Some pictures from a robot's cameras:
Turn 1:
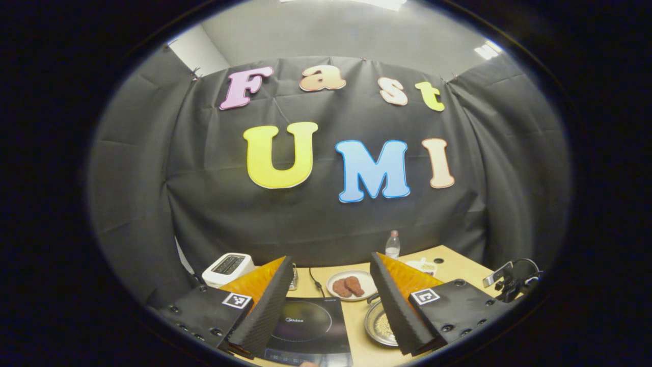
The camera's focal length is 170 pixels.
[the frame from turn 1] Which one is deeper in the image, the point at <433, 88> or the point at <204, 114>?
the point at <433, 88>

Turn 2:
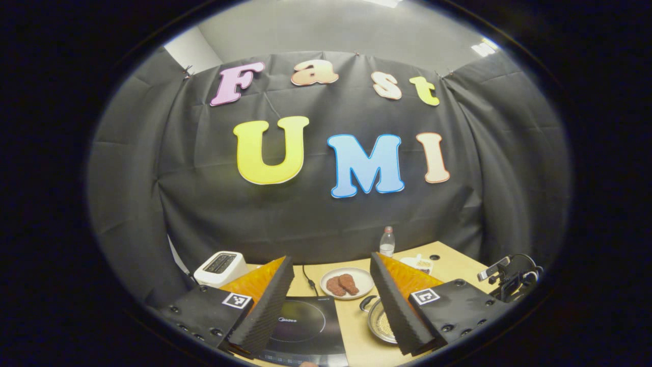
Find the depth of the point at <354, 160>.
approx. 70.0 centimetres

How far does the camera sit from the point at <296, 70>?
approx. 69.1 centimetres

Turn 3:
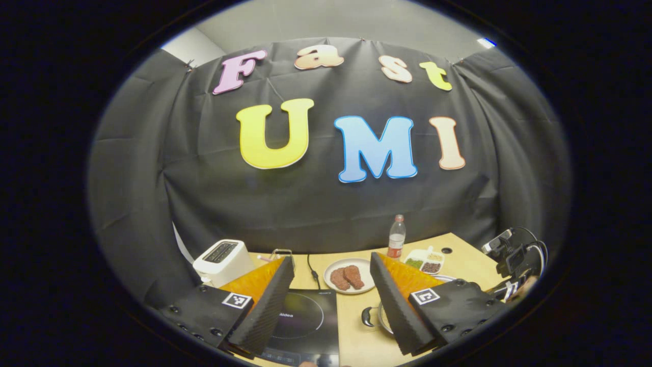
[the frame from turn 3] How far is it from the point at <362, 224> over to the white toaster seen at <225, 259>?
approx. 56.9 centimetres

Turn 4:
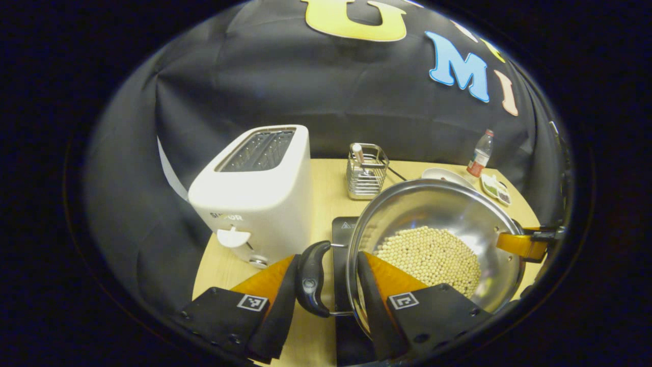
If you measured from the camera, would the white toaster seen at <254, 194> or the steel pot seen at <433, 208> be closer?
the white toaster

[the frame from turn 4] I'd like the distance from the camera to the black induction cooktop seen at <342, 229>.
approx. 24.5 centimetres

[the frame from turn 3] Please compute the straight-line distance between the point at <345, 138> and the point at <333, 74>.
approx. 39.6 centimetres

